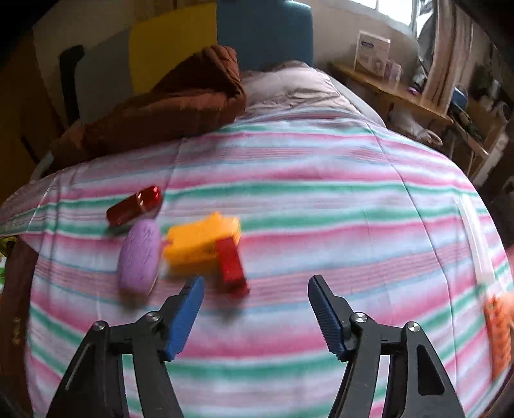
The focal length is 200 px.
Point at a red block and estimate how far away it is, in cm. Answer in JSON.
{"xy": [233, 275], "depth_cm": 13.8}
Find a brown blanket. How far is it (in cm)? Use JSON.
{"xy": [200, 96], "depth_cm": 24.8}
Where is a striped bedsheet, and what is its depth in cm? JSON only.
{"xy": [329, 193], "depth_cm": 21.6}
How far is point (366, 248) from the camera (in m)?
0.177
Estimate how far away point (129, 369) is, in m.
0.110
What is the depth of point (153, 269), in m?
0.151
